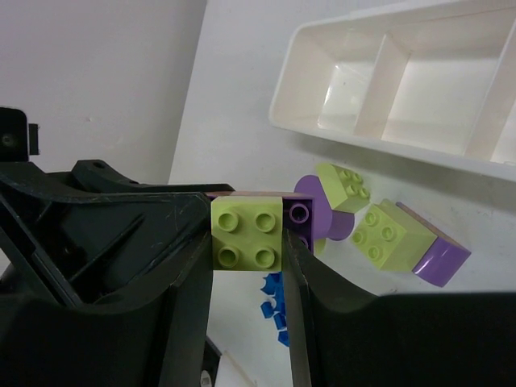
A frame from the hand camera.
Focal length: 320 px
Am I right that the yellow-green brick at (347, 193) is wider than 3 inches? No.
